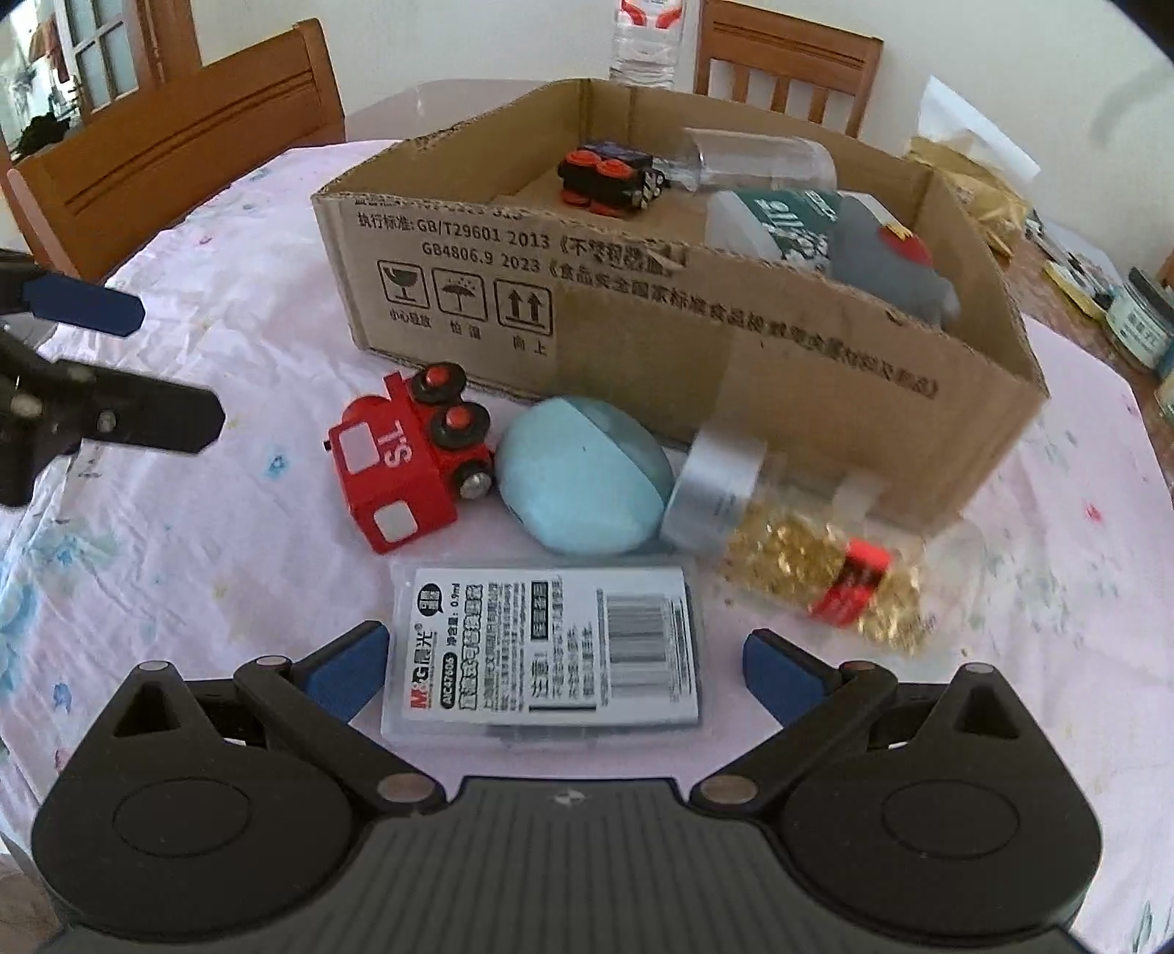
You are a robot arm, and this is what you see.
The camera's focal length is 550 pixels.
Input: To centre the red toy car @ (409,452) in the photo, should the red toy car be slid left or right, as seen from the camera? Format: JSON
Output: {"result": "right"}
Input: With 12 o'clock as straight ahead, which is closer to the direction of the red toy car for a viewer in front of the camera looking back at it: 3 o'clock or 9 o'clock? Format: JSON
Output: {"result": "3 o'clock"}
